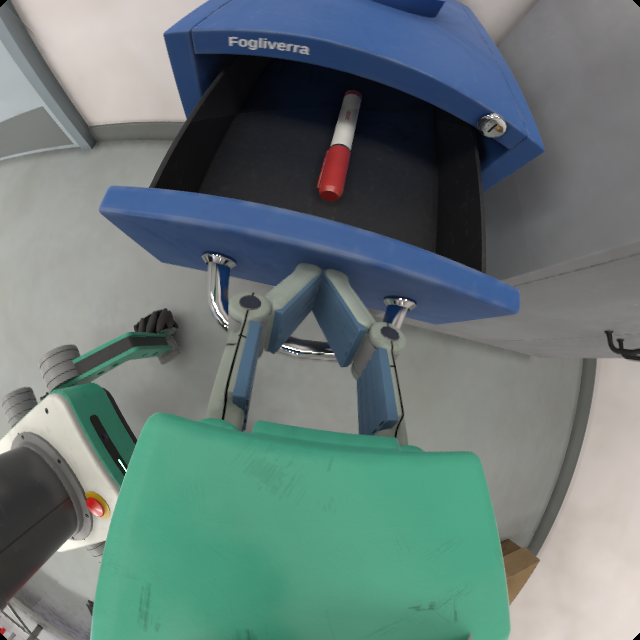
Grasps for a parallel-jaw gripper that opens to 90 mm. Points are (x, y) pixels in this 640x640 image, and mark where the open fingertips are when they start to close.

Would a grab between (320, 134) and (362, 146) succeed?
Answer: Yes

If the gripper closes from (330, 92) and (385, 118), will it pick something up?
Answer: No

